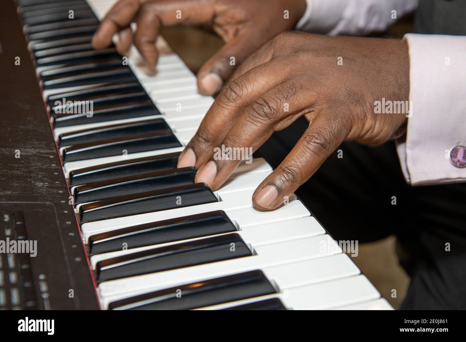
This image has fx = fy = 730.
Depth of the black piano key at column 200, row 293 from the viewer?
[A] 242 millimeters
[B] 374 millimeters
B
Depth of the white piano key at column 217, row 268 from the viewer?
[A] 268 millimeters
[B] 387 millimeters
B
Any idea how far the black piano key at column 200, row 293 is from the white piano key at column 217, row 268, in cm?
1.9 centimeters
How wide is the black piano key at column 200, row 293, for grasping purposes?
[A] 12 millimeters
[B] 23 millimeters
A
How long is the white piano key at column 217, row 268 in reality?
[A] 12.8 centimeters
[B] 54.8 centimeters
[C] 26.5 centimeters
A
